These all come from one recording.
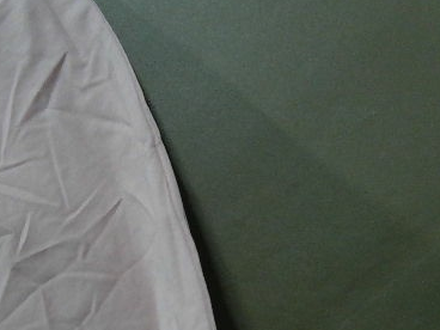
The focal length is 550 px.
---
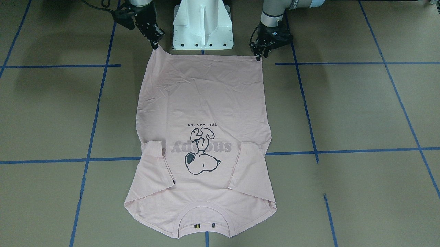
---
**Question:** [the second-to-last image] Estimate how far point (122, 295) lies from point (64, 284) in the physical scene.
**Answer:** about 0.028 metres

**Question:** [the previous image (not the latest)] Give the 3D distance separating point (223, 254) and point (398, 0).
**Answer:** about 0.137 metres

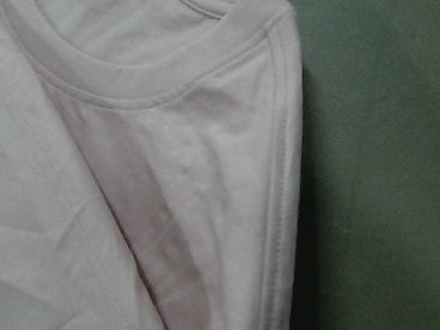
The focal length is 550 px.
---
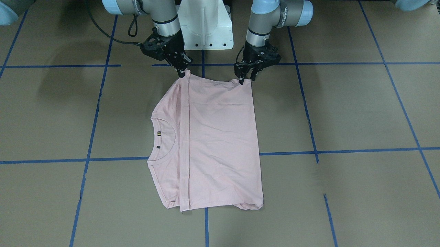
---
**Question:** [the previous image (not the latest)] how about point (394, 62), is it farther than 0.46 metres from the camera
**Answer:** no

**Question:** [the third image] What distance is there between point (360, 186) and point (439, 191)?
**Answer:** about 0.030 metres

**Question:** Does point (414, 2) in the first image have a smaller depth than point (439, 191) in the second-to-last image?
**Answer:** no

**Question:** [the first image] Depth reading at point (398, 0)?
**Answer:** about 0.258 metres

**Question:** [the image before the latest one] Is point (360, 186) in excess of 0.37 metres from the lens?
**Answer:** no

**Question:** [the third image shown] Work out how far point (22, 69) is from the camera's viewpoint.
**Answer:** about 0.262 metres

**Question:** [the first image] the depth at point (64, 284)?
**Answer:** about 0.248 metres

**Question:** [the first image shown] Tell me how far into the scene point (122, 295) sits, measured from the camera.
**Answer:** about 0.245 metres

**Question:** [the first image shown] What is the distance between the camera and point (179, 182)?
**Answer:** about 0.252 metres

